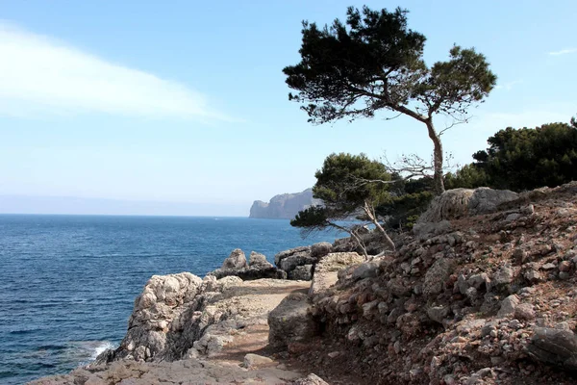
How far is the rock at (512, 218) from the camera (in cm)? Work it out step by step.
Edge pixels: (504, 220), (521, 214)
Real size ≈ 38.9 cm
Size in the image = √((521 − 504)² + (220 − 214)²) = 18 px
Focal length ≈ 440 px
Distance from the camera = focal length × real size / size in the image = 440 × 38.9 / 18 = 950.9 cm
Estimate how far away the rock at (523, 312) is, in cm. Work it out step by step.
Edge pixels: (514, 311), (534, 311)
Real size ≈ 29.2 cm
Size in the image = 534 − 514 = 20 px
Distance from the camera = focal length × real size / size in the image = 440 × 29.2 / 20 = 642.4 cm
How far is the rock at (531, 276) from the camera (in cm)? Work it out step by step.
Edge pixels: (523, 276), (542, 276)
Real size ≈ 31.1 cm
Size in the image = 542 − 523 = 19 px
Distance from the camera = focal length × real size / size in the image = 440 × 31.1 / 19 = 720.2 cm
